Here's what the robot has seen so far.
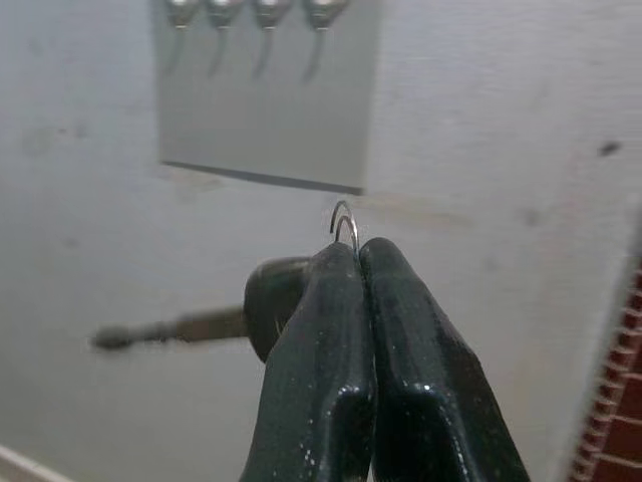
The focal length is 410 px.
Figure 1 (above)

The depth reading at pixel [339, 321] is 6 centimetres.
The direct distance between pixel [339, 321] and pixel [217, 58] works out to 50 centimetres.
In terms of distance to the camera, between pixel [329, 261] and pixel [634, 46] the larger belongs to pixel [634, 46].
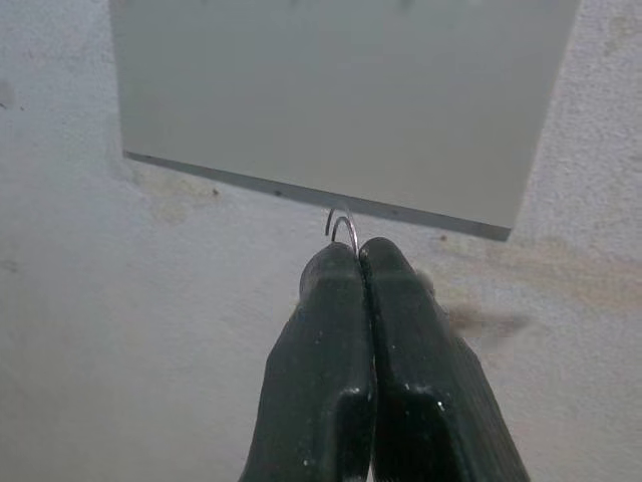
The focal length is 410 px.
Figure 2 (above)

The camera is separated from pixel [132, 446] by 46 centimetres.
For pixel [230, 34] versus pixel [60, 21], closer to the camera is pixel [230, 34].
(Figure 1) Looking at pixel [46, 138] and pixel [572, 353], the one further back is pixel [46, 138].
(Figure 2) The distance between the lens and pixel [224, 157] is 27 centimetres.
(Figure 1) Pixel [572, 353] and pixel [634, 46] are 31 centimetres apart.
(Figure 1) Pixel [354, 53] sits 43 centimetres from the camera.
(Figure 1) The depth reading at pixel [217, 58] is 49 centimetres.
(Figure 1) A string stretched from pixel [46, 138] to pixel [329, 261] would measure 72 centimetres.
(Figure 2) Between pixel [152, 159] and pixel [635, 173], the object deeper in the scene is pixel [152, 159].
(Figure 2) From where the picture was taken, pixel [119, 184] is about 32 centimetres away.
